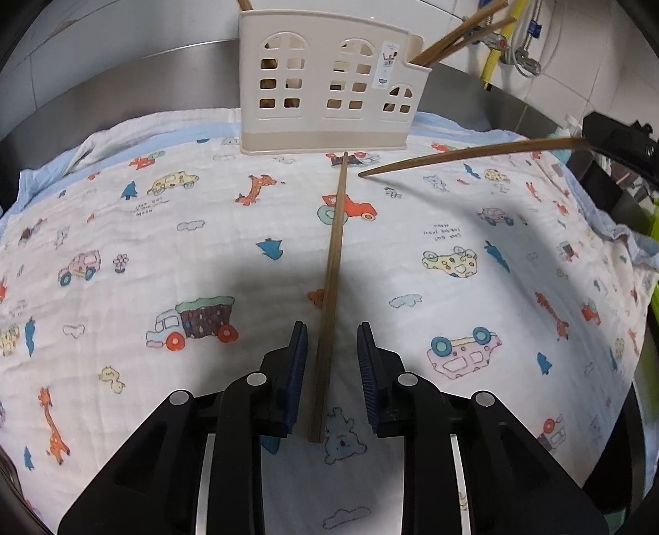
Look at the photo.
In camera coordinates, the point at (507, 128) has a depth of 17.7 in.
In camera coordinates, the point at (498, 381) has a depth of 4.7 in.
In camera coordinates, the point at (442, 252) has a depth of 7.0 in.
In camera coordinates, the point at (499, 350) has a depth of 5.2 in.
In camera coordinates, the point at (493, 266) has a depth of 6.9 in.
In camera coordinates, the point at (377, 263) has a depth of 6.4 in.
